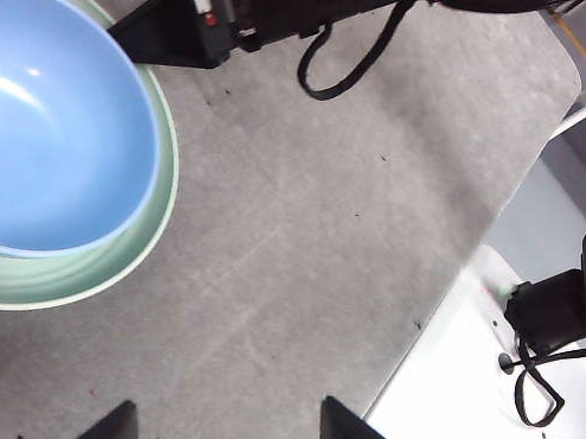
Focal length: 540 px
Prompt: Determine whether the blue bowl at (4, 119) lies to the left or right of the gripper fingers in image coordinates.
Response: left

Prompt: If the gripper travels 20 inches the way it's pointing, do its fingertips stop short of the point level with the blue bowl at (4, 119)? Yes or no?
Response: no

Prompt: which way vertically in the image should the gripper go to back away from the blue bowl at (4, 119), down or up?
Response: down

